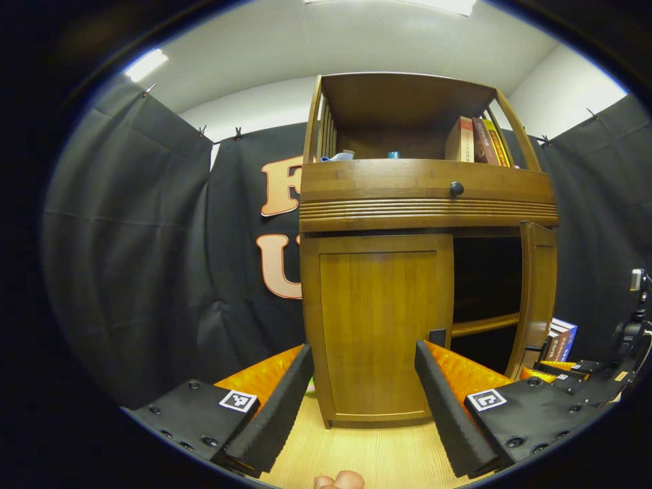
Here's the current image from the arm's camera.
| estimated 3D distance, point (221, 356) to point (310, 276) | 87.2 centimeters |
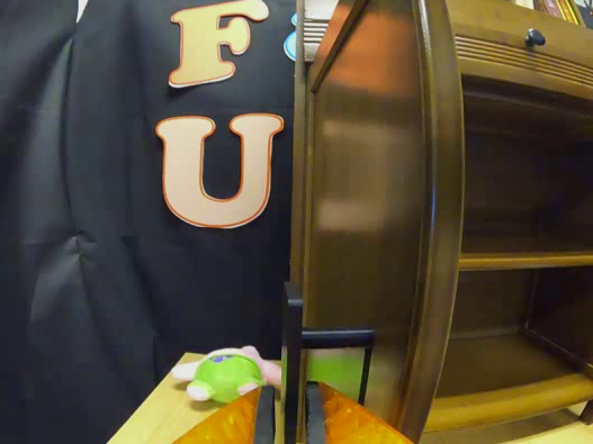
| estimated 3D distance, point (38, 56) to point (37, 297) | 70.8 centimeters |
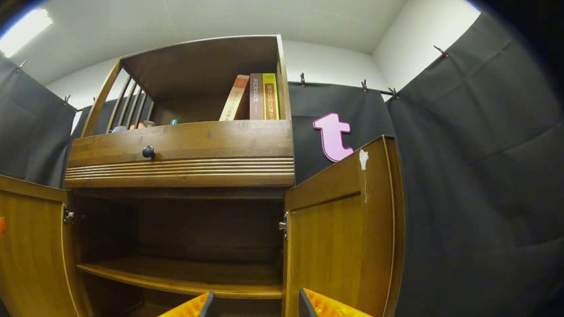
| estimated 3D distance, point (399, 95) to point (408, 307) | 130.5 centimeters |
